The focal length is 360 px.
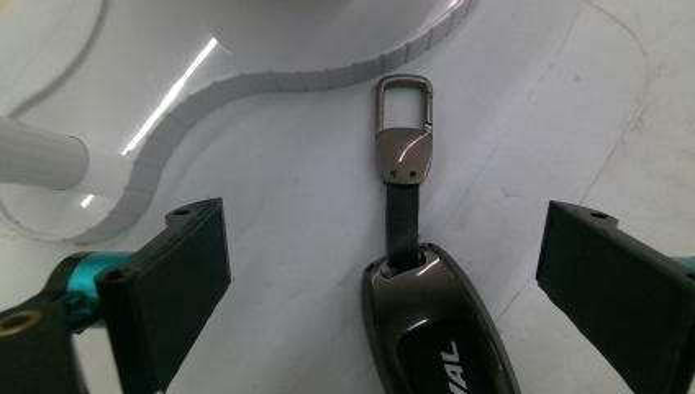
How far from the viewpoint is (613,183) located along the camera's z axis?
0.431 ft

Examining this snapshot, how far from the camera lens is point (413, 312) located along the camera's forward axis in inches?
4.40

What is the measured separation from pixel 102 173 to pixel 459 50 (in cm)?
14.5

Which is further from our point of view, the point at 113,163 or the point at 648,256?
the point at 113,163

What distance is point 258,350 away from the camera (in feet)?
0.43

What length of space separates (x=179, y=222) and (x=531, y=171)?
0.399 feet

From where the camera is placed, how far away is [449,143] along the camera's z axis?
137mm

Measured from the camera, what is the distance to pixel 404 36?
0.432 ft

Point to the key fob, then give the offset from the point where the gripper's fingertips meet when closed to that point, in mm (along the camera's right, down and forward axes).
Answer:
(440, 327), offset (19, 35, -1)

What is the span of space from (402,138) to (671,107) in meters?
0.10

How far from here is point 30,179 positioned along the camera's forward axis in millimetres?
116

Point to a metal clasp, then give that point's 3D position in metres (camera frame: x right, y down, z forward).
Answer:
(402,130), at (0.021, -0.024, 0.131)

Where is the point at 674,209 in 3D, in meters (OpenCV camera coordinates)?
(0.120, 0.005, 0.129)

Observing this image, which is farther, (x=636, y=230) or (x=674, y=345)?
(x=636, y=230)

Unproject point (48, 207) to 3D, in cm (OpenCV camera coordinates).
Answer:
(-10.9, 0.4, 12.9)

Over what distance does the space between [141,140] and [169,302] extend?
85 mm

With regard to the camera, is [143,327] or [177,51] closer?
[143,327]

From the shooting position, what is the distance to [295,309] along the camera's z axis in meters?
0.13

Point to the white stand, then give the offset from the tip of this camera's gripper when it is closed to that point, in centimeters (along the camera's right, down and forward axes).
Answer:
[271,56], offset (-3.9, -5.9, 2.0)

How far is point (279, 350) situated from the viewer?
0.432 feet
